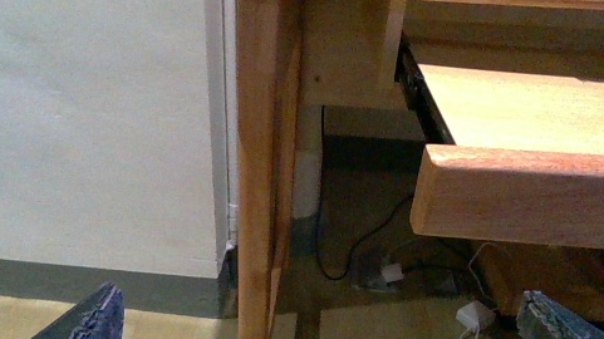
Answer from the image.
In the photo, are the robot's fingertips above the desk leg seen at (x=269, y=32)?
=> no
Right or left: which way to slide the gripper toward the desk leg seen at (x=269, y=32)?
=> left
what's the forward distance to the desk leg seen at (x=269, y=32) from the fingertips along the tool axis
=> ~38.4 cm
